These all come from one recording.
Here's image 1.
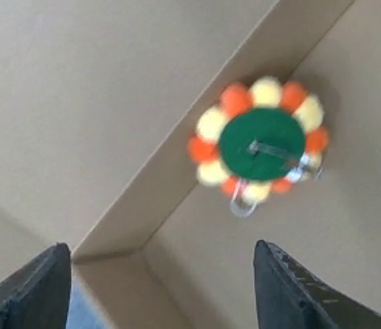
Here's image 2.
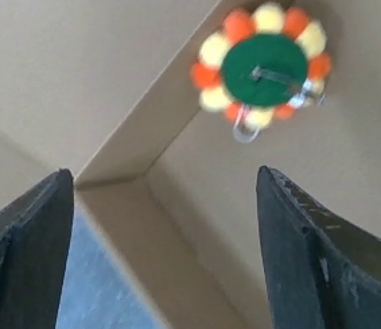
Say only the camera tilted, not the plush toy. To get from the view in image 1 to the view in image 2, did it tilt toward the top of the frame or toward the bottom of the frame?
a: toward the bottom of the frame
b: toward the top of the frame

a

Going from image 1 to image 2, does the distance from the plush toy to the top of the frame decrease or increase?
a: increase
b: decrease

b

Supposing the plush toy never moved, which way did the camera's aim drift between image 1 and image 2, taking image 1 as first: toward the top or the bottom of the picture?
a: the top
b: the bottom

b

